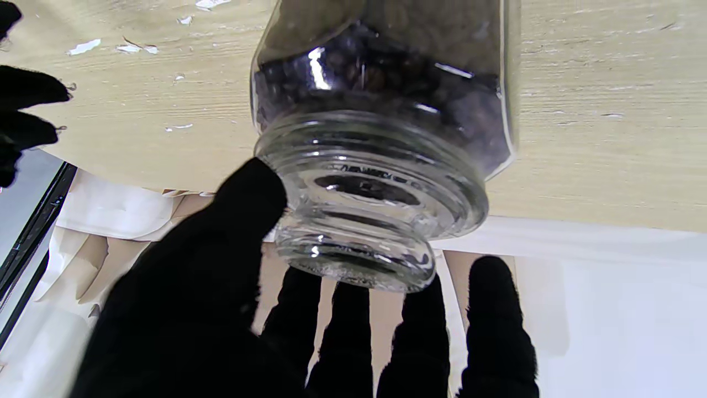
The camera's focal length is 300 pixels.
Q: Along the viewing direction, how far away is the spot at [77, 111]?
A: About 448 mm
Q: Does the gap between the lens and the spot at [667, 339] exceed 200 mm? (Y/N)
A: Y
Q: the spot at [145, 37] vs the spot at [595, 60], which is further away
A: The spot at [145, 37]
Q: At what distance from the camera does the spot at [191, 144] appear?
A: About 470 mm
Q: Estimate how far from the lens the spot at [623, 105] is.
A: About 221 mm
